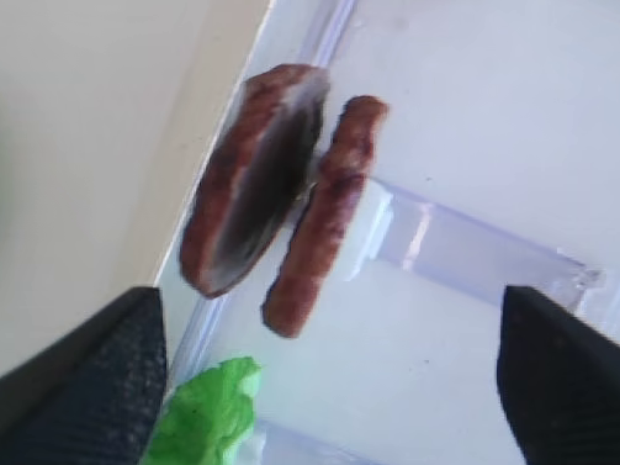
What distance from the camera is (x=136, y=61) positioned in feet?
0.879

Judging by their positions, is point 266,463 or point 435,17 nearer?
point 435,17

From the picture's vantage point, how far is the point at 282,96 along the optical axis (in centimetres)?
18.9

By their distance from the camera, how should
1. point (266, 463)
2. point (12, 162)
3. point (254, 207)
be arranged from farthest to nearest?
point (266, 463) → point (12, 162) → point (254, 207)

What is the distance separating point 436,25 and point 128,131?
0.145 meters

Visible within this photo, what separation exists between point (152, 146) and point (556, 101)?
18.2 cm

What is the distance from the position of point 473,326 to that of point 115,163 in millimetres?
182

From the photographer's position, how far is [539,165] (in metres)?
0.267

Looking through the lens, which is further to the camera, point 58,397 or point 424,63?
point 424,63

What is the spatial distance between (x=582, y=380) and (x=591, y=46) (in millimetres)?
214

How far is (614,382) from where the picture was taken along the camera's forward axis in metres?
0.081

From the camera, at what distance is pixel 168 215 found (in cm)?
27.8

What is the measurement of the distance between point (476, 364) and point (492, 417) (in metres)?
0.028

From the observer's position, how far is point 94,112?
27.3cm

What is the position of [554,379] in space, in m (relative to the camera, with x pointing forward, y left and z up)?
(0.096, -0.039, -0.023)

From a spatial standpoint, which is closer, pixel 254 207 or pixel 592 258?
pixel 254 207

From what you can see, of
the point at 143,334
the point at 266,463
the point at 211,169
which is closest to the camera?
the point at 143,334

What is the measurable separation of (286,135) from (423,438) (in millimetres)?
174

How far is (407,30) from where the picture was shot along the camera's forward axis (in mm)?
258

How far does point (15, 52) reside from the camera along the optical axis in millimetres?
269

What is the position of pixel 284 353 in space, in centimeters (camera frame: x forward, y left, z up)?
(29.1, 1.2, -5.7)

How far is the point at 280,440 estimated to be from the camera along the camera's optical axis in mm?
299

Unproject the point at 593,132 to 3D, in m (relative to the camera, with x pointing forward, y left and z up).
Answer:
(0.263, -0.126, 0.044)
